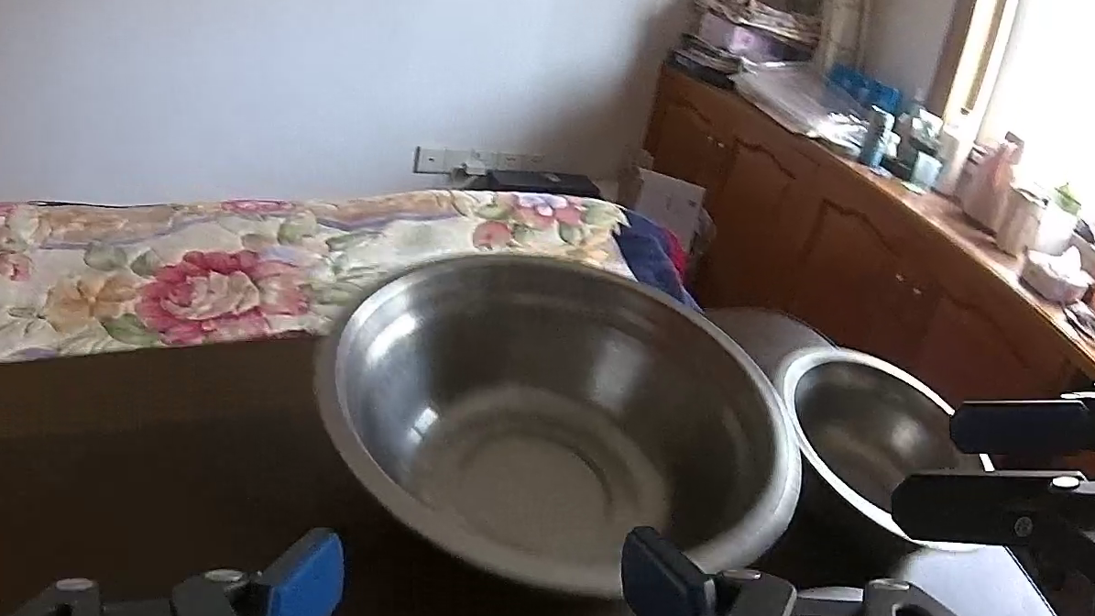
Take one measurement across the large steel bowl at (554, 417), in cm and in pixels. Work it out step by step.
Real size ≈ 16.3 cm
Edge pixels: (313, 363), (799, 488)
Size in pixels = √((799 - 313)² + (488 - 363)²) = 502 px
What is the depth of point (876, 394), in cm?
31.4
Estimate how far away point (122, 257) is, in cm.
97.0
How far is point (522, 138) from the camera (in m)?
1.95
